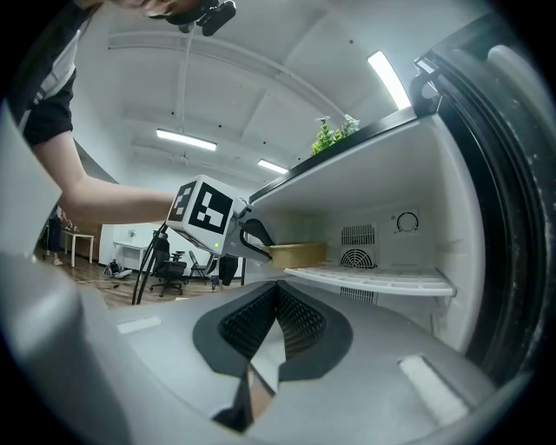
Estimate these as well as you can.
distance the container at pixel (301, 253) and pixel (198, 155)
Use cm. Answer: 389.5 cm
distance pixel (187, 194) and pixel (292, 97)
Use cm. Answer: 248.0 cm
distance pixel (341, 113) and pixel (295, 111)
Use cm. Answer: 86.7 cm
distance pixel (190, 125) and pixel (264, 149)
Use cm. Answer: 179.6 cm
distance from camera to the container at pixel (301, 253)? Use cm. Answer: 26.7 cm
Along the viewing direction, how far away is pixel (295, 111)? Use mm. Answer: 2099 mm
